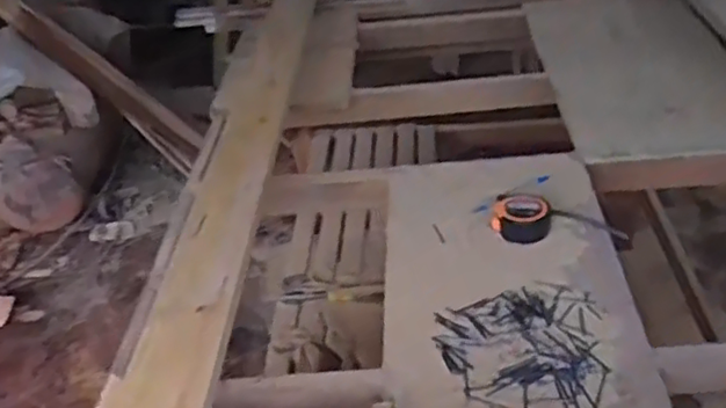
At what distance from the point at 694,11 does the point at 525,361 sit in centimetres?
139.8

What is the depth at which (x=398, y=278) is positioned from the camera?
96.8cm

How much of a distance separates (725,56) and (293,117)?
39.27 inches

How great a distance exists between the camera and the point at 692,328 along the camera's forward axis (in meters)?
1.671

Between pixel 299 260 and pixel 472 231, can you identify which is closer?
pixel 472 231

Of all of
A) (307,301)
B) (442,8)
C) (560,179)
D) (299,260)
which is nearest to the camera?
(560,179)

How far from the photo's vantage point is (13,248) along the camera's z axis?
2535 millimetres

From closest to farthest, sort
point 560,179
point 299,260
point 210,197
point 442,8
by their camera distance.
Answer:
point 210,197 → point 560,179 → point 299,260 → point 442,8

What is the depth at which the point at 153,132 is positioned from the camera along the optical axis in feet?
8.780

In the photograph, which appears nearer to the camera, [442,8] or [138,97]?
[442,8]

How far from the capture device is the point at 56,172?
2.324 m

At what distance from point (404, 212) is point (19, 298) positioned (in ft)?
5.282

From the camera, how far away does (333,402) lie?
32.54 inches

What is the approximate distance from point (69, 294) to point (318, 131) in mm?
906

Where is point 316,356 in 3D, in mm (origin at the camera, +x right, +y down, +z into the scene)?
(-81, 263, 1288)

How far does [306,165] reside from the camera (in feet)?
6.632

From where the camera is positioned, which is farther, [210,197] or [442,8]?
[442,8]

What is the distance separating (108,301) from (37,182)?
1.463 ft

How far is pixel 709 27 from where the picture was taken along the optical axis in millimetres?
1806

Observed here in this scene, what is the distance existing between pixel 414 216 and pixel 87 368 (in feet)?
4.365

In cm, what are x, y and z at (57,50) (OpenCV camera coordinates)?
(-106.2, -53.4, 259.2)

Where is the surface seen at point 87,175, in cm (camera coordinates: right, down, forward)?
(-96.5, -10.0, 261.3)

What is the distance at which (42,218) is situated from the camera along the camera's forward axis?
240.2cm
